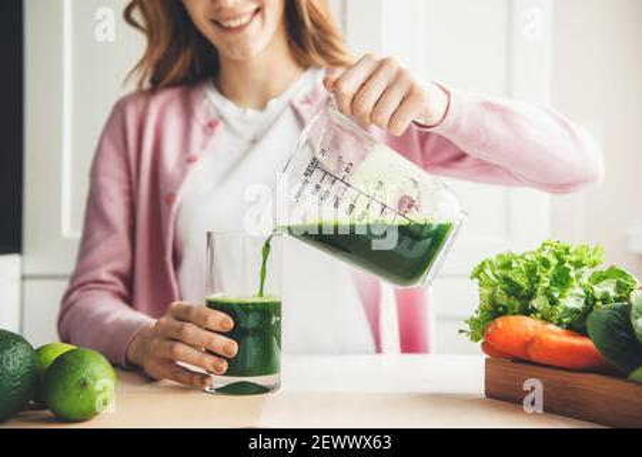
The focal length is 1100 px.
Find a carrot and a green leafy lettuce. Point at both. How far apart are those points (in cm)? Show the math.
Carrot: pixel (564, 350), depth ≈ 90.6 cm
Green leafy lettuce: pixel (547, 286), depth ≈ 94.1 cm
Difference across the image ≈ 5.1 cm
Depth difference = 94.1 − 90.6 = 3.5 cm
Straight-line distance = √(difference across the image² + depth difference²) = √(5.1² + 3.5²) = 6.2 cm
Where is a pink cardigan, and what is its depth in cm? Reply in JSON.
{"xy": [187, 134], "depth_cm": 141.6}
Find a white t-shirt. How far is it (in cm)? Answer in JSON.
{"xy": [224, 209], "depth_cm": 136.2}
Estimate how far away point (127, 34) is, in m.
1.756
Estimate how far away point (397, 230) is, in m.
0.927
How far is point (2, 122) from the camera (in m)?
1.693
